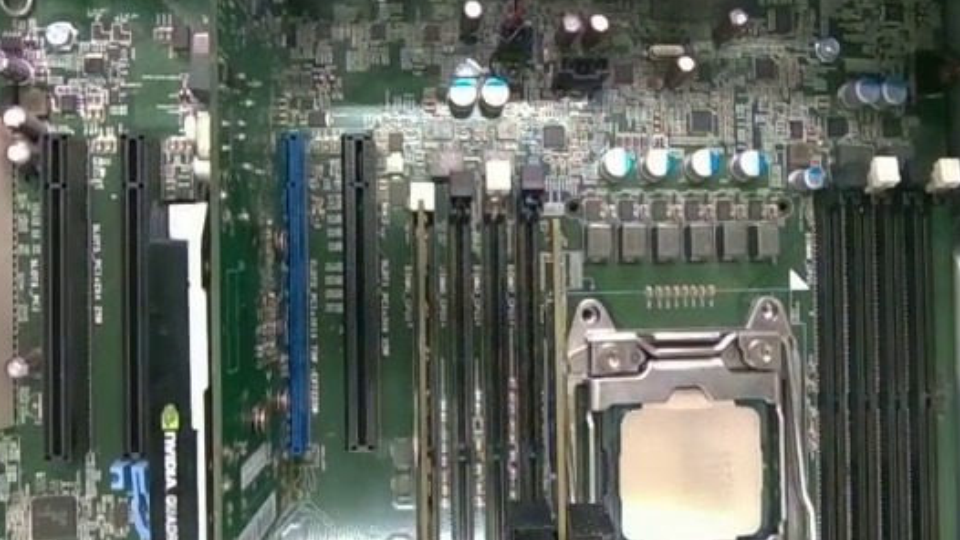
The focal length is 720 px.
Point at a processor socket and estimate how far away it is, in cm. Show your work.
Position in the image: (699, 449)
Opposite edges: (578, 452), (805, 437)
Apparent size = √((805 - 578)² + (452 - 437)²) = 227 px
True size ≈ 7.1 cm
Depth = focal length × true size / apparent size = 720 × 7.1 / 227 = 22.5 cm
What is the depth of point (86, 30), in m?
0.20
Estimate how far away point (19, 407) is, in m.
0.20
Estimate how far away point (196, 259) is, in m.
0.14
